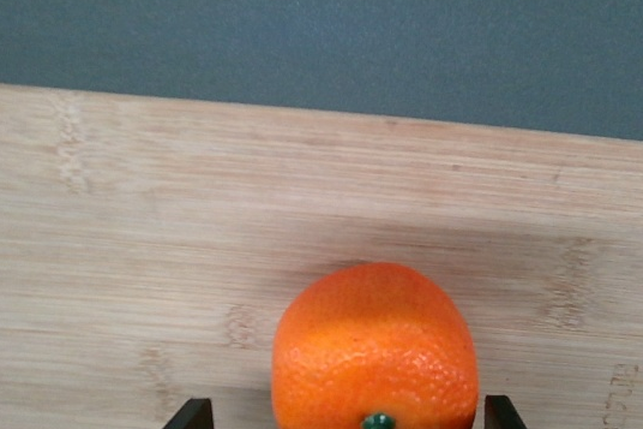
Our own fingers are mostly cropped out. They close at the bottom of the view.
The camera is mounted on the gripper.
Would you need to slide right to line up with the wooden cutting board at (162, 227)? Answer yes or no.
no
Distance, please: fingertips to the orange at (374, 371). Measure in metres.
about 0.05 metres
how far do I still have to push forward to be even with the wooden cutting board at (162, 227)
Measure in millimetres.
about 12 millimetres
